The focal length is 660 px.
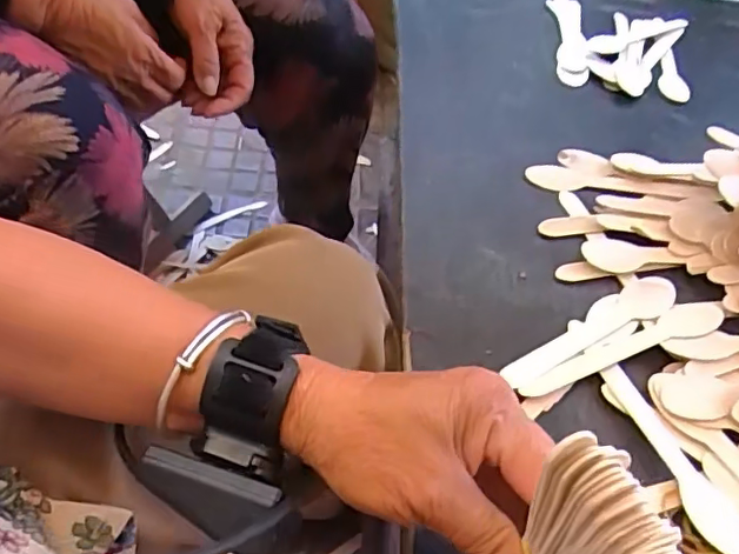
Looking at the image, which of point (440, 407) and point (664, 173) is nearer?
point (440, 407)

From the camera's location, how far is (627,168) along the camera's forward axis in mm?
558

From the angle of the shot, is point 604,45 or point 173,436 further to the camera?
point 604,45

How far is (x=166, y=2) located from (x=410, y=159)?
0.33 metres

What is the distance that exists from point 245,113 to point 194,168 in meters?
0.49

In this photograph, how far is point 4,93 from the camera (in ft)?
1.48

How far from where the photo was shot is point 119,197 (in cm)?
48.5

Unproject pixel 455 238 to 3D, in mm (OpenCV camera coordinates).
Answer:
(62, -28, 474)

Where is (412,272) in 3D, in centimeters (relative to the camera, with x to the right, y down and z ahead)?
(3.0, -0.3, 46.2)

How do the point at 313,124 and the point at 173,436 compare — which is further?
the point at 313,124

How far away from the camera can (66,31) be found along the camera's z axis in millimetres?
590

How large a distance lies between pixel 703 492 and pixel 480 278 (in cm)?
18.5

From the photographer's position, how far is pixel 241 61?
626 millimetres

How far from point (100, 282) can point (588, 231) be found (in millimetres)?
349

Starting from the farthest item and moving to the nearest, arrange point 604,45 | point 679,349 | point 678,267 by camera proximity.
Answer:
point 604,45, point 678,267, point 679,349

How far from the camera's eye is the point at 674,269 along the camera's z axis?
479mm

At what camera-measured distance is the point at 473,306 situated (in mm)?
444

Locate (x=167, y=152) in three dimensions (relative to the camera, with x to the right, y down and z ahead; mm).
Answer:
(-372, -229, 1212)

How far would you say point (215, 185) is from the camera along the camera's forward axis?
1153 mm

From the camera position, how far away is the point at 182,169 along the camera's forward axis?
47.21 inches

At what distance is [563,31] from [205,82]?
14.98 inches

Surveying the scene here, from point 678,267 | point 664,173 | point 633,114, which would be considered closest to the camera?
point 678,267

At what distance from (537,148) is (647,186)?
0.09 meters
